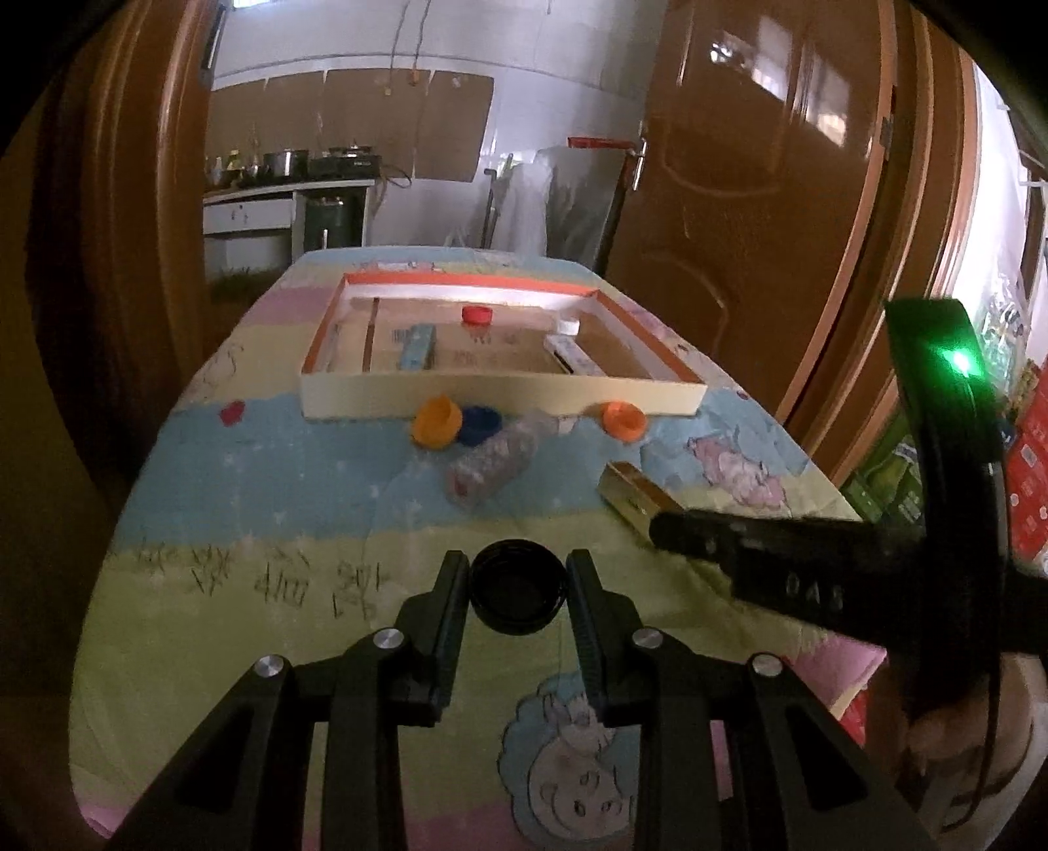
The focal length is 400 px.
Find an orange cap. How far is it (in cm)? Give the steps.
Location: (623, 421)
Endpoints: (602, 410), (644, 431)
Size in the image = √((644 - 602)² + (431 - 410)²) = 47 px
True size ≈ 3.3 cm
Depth = focal length × true size / size in the image = 400 × 3.3 / 47 = 28.1 cm
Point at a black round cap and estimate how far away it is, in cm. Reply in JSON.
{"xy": [518, 583], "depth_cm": 12.1}
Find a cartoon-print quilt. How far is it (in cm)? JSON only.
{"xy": [267, 530], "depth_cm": 16.1}
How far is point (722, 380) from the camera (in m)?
0.402
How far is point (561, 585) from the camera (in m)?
0.118
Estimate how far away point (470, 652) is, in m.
0.143
